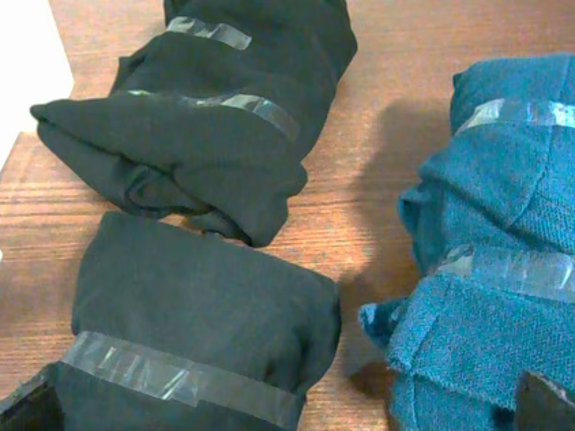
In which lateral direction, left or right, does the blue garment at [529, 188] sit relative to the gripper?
right
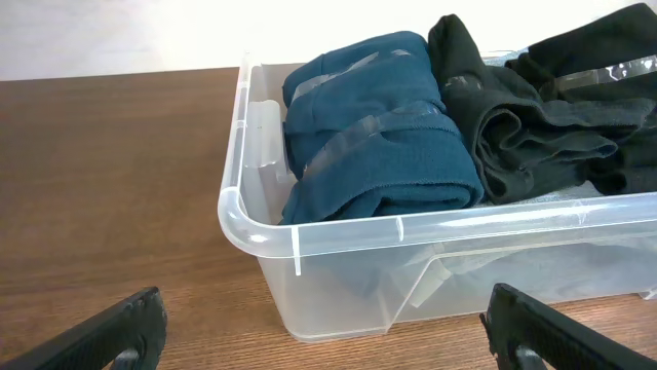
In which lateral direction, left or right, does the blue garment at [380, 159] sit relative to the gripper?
right
